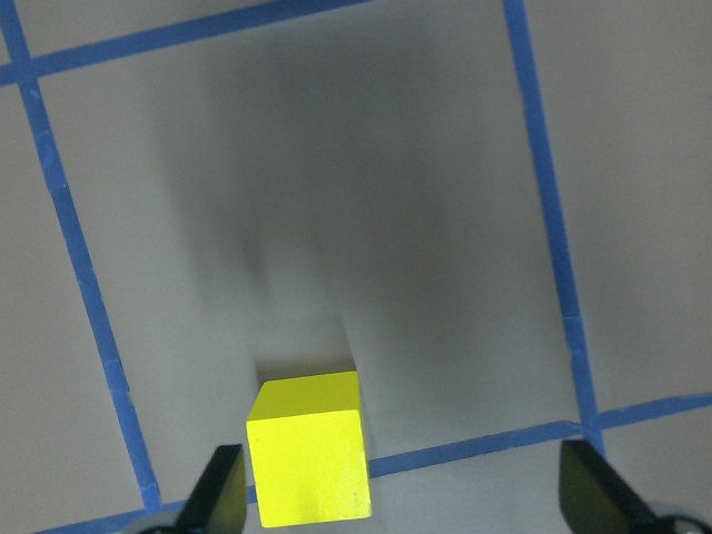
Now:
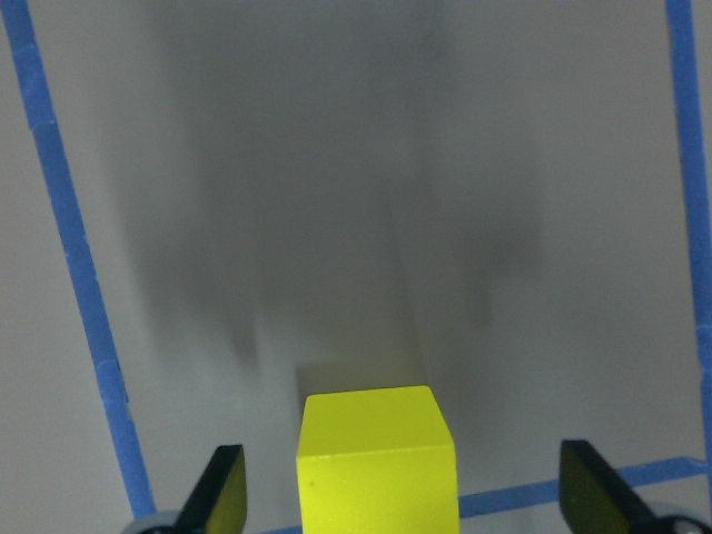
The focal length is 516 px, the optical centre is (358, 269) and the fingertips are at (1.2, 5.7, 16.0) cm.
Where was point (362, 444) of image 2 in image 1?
[295, 411]
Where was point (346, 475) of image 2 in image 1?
[284, 433]
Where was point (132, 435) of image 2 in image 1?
[133, 416]
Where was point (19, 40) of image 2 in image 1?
[39, 127]
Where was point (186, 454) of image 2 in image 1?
[175, 428]
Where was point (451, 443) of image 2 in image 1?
[361, 408]
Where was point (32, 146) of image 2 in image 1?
[51, 203]
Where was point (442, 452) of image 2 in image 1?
[355, 414]
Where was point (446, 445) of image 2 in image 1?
[358, 409]
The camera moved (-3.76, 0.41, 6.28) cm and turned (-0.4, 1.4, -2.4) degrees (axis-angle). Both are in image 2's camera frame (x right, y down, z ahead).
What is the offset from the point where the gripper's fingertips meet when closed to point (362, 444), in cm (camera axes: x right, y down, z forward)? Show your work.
In image 1: (295, 411)
Lens distortion: small
Corrected for the turn = (295, 411) rotated by (0.4, -1.4, 2.4) degrees = (276, 405)
Parallax in x = 276 − 362 = -86 px
Pixels from centre = 276 − 358 = -82 px
Depth = (focal length × move right − pixels from centre × move ahead) ÷ parallax = (516 × (-3.76) − (-82) × 6.28) ÷ (-86) = (-1940.16 − (-514.96)) ÷ (-86) = -1425.2 ÷ (-86) = 16.6 cm
Right of the camera = (x − centre x) × depth ÷ focal length = (362 − 358) × 16.6 ÷ 516 = 0.1 cm
Down from the camera = (y − centre y) × depth ÷ focal length = (444 − 269) × 16.6 ÷ 516 = 5.6 cm
Offset = (right, down, depth) − fingertips = (0.1, 5.6, 16.6) − (1.2, 5.7, 16.0) = (-1.1, -0.1, 0.6) cm
Would the fingertips close on that exact spot? yes
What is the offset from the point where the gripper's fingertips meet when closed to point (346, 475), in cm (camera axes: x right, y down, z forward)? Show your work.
In image 1: (284, 433)
Lens distortion: small
Corrected for the turn = (284, 433) rotated by (0.4, -1.4, 2.4) degrees = (265, 426)
Parallax in x = 265 − 346 = -81 px
Pixels from centre = 265 − 358 = -93 px
Depth = (focal length × move right − pixels from centre × move ahead) ÷ parallax = (516 × (-3.76) − (-93) × 6.28) ÷ (-81) = (-1940.16 − (-584.04)) ÷ (-81) = -1356.12 ÷ (-81) = 16.7 cm
Right of the camera = (x − centre x) × depth ÷ focal length = (346 − 358) × 16.7 ÷ 516 = -0.4 cm
Down from the camera = (y − centre y) × depth ÷ focal length = (475 − 269) × 16.7 ÷ 516 = 6.7 cm
Offset = (right, down, depth) − fingertips = (-0.4, 6.7, 16.7) − (1.2, 5.7, 16.0) = (-1.6, 1.0, 0.7) cm
Would the fingertips close on that exact spot? maybe
